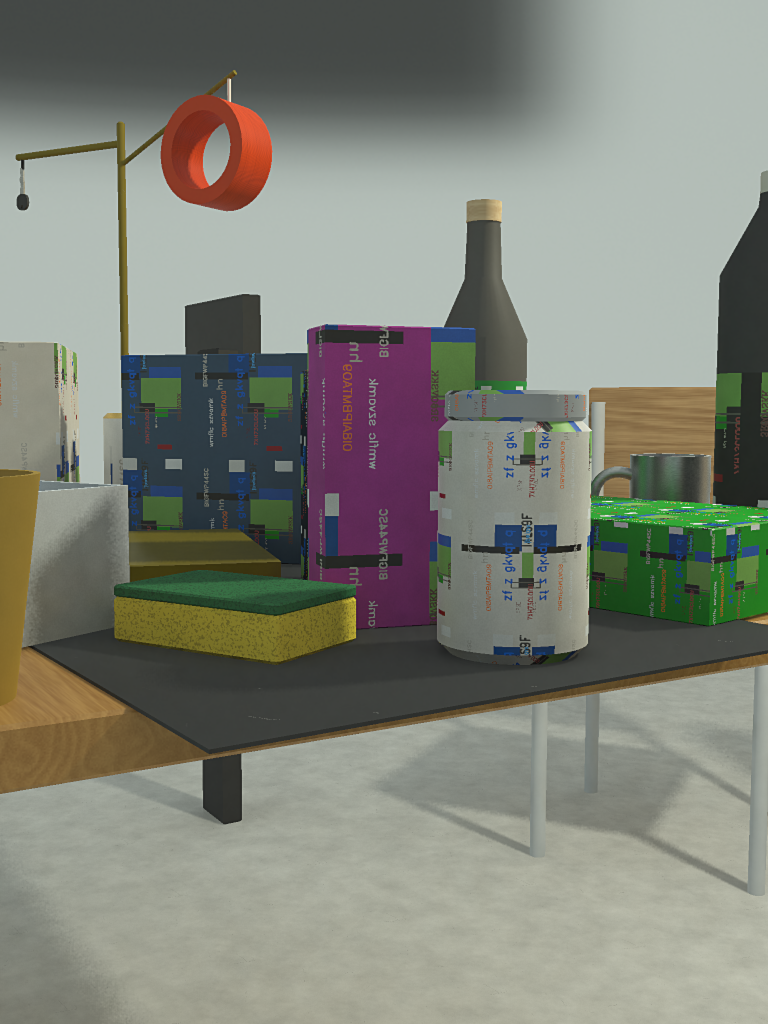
[INFO] the jar at 514,525 range from camera: 54.5 cm
[INFO] the jar at 514,525 breadth: 7.5 cm
[INFO] required jaw opening for the roll of tape: 11.4 cm
[INFO] approx. length of the jar at 514,525: 13.3 cm
[INFO] the sponge at 236,615 depth (from camera): 56.4 cm
